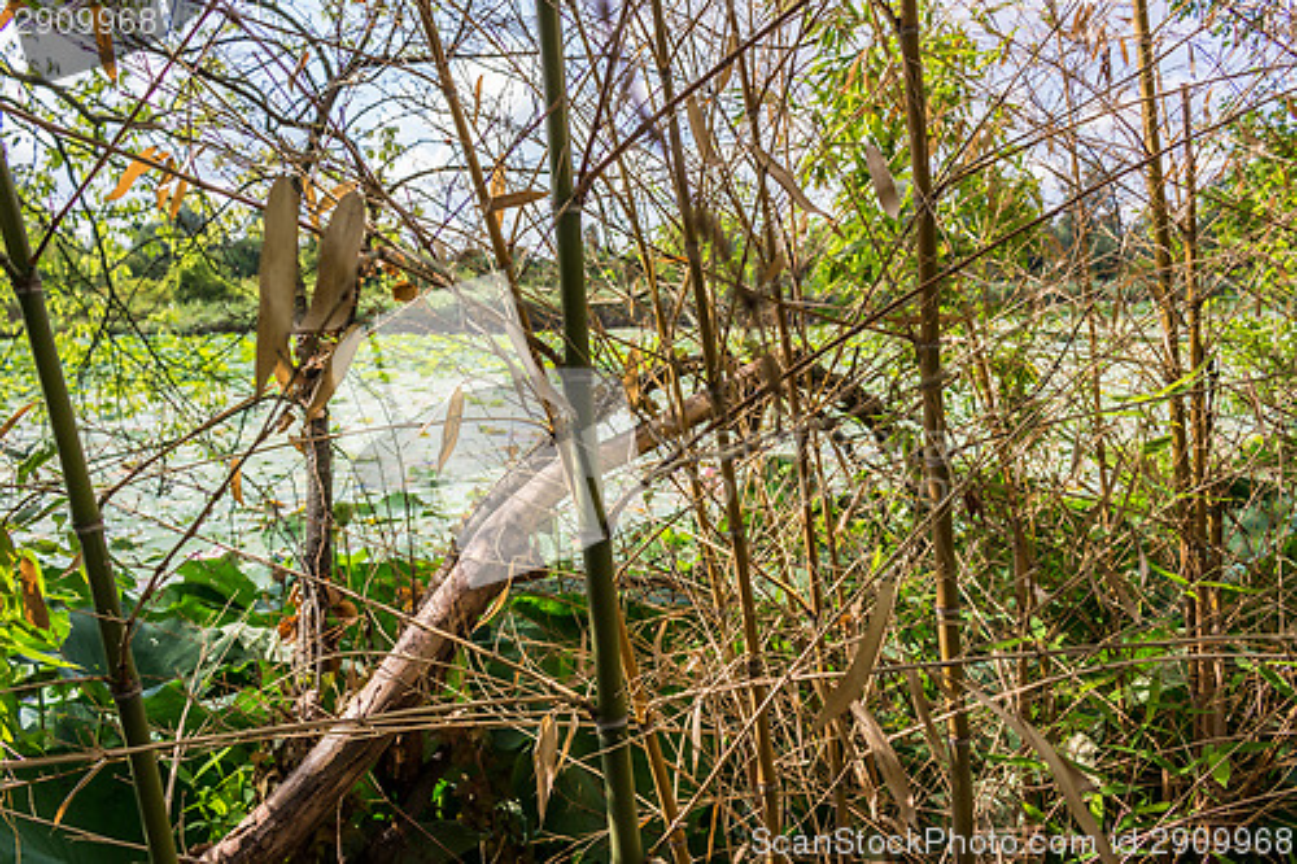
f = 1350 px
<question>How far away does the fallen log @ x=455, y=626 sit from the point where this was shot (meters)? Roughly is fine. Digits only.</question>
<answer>4.0</answer>
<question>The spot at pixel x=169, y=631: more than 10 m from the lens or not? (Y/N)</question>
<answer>N</answer>
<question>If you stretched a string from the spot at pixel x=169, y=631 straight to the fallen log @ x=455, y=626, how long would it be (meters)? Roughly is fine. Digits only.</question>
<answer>1.9</answer>
